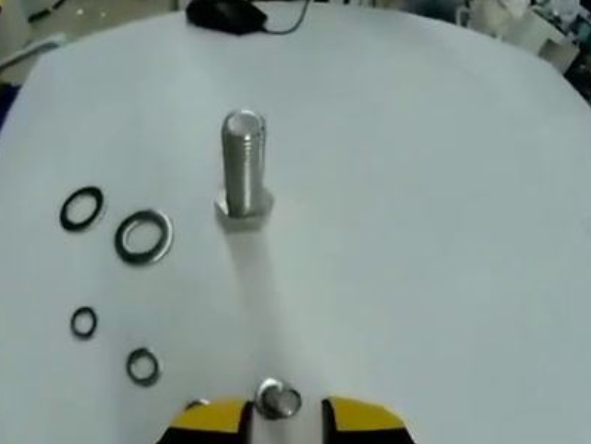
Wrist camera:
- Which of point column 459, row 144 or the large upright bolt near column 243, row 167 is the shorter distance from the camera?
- the large upright bolt near column 243, row 167
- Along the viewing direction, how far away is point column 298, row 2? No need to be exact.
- 40 cm
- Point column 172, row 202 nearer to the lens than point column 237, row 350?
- no
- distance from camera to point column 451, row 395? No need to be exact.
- 14 cm
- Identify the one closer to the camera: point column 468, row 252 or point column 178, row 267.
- point column 178, row 267
